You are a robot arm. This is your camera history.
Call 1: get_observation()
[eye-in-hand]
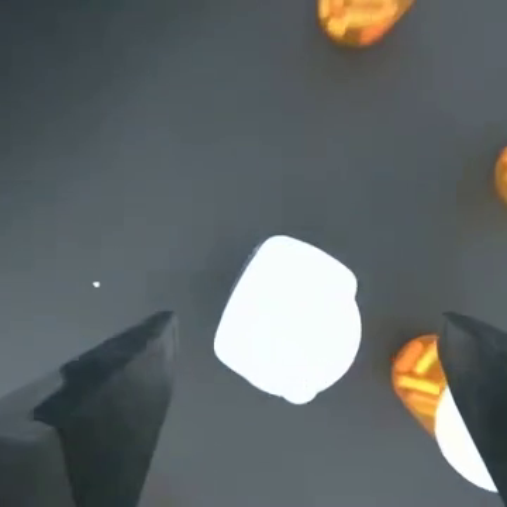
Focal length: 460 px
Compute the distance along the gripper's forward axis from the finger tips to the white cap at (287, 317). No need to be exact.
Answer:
Around 1 centimeter to go.
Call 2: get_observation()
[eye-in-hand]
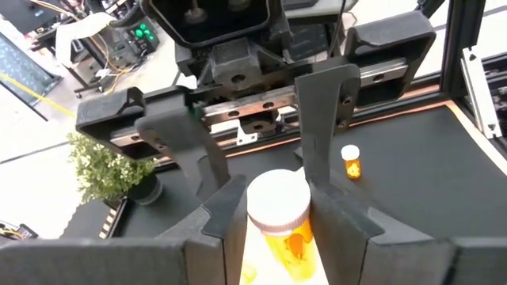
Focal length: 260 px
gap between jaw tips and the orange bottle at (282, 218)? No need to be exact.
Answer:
Distance is 2 centimeters.
